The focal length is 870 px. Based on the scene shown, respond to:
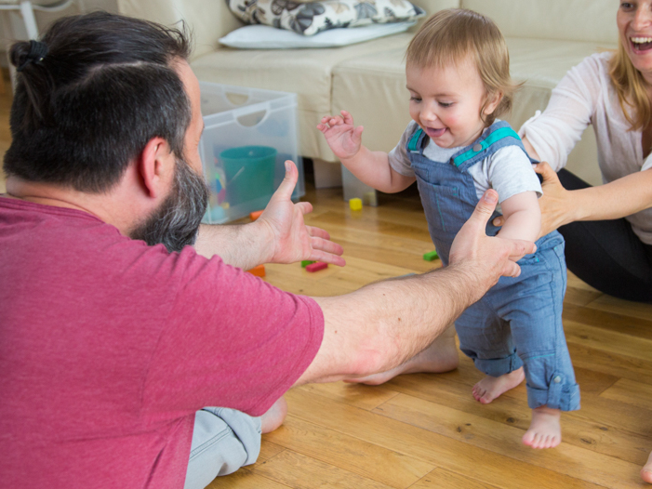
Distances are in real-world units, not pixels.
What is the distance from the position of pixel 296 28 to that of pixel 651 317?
1503 mm

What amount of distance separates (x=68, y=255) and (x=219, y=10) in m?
2.39

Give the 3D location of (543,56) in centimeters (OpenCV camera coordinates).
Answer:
(61, -53, 238)

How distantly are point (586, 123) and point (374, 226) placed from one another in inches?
33.4

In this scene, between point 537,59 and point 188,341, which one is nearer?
point 188,341

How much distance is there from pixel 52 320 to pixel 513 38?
2246 millimetres

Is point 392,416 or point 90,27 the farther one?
point 392,416

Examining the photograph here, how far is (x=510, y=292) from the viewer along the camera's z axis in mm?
1474

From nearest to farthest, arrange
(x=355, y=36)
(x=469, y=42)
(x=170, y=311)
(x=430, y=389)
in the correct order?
(x=170, y=311), (x=469, y=42), (x=430, y=389), (x=355, y=36)

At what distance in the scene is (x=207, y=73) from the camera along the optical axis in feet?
9.46

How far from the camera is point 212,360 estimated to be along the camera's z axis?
2.63 feet

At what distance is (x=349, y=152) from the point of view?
61.9 inches

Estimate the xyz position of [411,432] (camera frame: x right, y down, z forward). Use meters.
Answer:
(0.15, 0.33, 1.53)

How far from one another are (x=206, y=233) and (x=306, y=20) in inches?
60.3

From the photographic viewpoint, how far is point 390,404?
5.36ft

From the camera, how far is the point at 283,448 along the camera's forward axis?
1.52m

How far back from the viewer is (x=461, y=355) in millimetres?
1813

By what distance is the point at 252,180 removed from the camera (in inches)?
105

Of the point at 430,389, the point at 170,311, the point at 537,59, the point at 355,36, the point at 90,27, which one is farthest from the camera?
the point at 355,36

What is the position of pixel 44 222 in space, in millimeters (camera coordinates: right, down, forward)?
(-257, -20, 798)

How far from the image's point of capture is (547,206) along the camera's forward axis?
4.63 ft

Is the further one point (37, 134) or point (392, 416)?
point (392, 416)

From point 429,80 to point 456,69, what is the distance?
0.15ft
